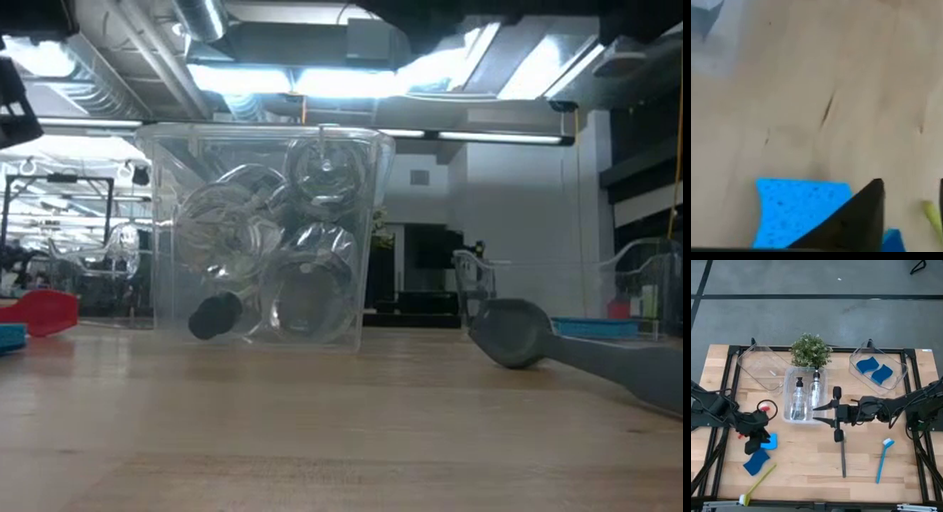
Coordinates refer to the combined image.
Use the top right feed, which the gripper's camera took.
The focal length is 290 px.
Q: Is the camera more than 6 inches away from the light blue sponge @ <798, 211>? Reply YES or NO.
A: YES
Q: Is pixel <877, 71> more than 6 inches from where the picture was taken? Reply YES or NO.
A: YES
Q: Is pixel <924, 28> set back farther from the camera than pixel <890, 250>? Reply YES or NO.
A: YES
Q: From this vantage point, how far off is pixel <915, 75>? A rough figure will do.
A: 11 inches
